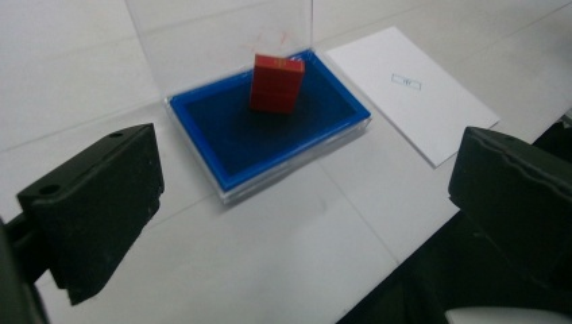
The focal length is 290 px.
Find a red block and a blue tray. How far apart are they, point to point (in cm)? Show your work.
Red block: pixel (278, 72), depth ≈ 19.1 cm
Blue tray: pixel (247, 141), depth ≈ 20.4 cm
Difference across the image ≈ 4.9 cm
Depth difference = 20.4 - 19.1 = 1.3 cm
Total distance = sqrt(difference across the image^2 + depth difference^2) = sqrt(4.9^2 + 1.3^2) = 5.1 cm
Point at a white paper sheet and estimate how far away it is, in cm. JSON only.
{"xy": [417, 96], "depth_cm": 27.9}
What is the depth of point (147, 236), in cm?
17.3
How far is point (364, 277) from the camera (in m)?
0.185
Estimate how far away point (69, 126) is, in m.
0.200
